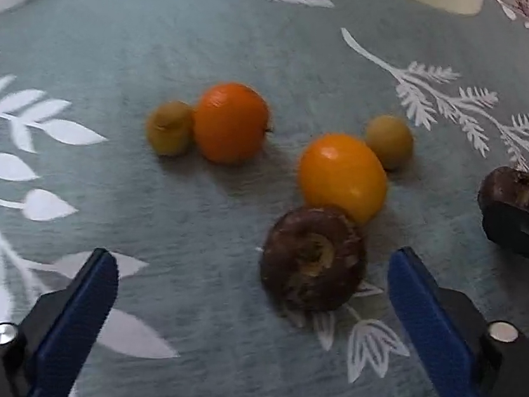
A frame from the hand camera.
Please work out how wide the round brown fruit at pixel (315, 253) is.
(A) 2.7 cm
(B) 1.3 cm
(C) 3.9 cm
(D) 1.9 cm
C
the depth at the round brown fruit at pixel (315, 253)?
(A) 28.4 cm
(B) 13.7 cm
B
